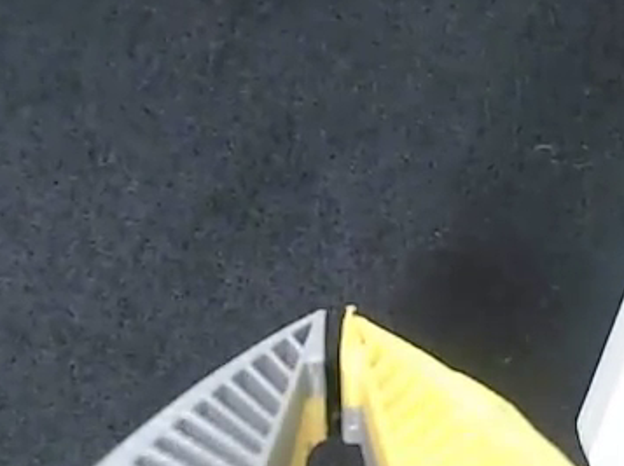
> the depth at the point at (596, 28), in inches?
The camera is 5.6 in from the point at (596, 28).
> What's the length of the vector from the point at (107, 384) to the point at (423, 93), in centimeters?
The distance is about 8.2 cm.
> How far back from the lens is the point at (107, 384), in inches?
Approximately 6.2 in.
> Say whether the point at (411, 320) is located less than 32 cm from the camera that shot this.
Yep
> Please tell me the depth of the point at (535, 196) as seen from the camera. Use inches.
Close to 5.7 in.
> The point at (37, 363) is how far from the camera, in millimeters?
Its depth is about 159 mm.
